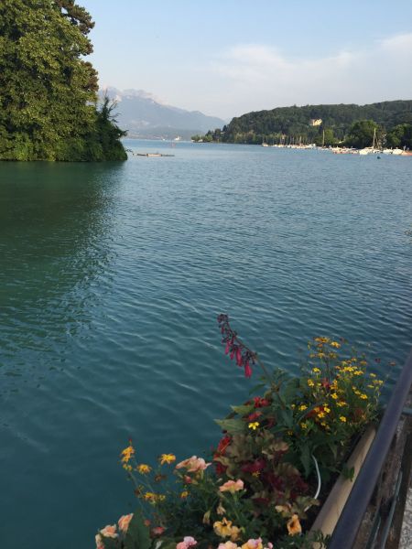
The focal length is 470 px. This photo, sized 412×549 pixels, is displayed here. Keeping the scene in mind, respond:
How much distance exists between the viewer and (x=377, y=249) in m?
23.9

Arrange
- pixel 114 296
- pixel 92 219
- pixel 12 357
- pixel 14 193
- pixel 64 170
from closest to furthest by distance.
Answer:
pixel 12 357
pixel 114 296
pixel 92 219
pixel 14 193
pixel 64 170

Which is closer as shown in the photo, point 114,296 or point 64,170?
point 114,296

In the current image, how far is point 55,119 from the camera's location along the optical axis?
61.6 metres

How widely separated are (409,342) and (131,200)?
91.8 ft

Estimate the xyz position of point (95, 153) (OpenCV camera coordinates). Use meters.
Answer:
(-15.68, -17.24, 66.44)

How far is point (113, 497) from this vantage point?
6957mm

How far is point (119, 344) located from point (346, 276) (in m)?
10.6

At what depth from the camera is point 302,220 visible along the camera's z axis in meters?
31.7

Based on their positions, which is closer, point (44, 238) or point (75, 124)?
point (44, 238)

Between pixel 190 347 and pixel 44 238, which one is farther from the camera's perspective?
pixel 44 238

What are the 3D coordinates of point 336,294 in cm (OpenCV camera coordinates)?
(461, 70, 1653)

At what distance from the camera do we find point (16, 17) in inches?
2082

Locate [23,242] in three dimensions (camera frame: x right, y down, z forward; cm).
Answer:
(-836, -145, 2139)

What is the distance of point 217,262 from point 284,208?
743 inches

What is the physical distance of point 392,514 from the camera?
320 centimetres

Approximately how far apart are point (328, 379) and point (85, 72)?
64385 millimetres

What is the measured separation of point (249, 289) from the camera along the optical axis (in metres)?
16.7

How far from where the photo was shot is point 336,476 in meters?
4.96

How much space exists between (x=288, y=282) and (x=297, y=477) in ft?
45.0

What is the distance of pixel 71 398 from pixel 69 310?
4.98 meters

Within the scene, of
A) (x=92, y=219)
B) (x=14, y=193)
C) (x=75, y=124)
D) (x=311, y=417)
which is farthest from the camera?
(x=75, y=124)

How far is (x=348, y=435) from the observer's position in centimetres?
528
